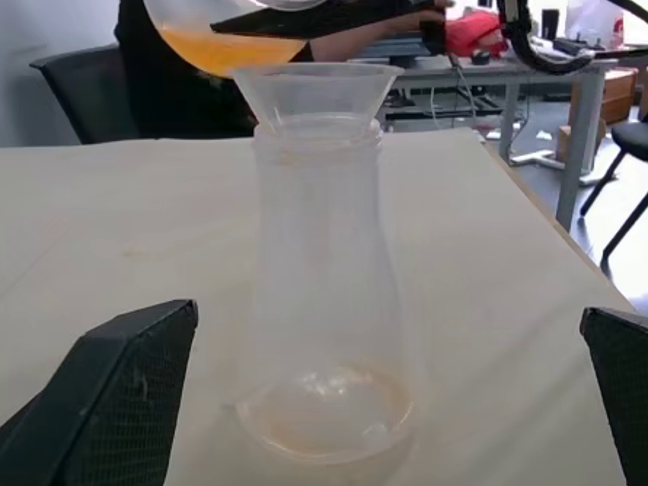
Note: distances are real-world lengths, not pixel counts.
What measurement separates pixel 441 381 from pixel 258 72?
0.161 metres

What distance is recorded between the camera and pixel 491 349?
286mm

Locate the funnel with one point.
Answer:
[312,90]

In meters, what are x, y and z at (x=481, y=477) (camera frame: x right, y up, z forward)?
(0.059, -0.089, 0.208)

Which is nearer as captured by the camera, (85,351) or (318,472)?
(85,351)

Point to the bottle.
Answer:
(321, 287)

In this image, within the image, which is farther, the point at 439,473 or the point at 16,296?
the point at 16,296

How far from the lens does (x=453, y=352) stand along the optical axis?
285 mm

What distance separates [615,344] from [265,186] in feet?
0.447

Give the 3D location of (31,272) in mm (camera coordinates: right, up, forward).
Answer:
(-207, -21, 414)

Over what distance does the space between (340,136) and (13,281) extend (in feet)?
1.015

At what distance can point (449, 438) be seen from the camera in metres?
0.229

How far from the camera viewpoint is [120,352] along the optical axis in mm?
72

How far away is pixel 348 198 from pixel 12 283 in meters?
0.299

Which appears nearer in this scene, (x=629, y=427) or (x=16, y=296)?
(x=629, y=427)

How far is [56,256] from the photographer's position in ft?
1.434

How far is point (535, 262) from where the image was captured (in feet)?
1.254

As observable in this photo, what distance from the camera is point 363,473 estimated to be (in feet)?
0.702

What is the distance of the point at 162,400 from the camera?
0.267 ft
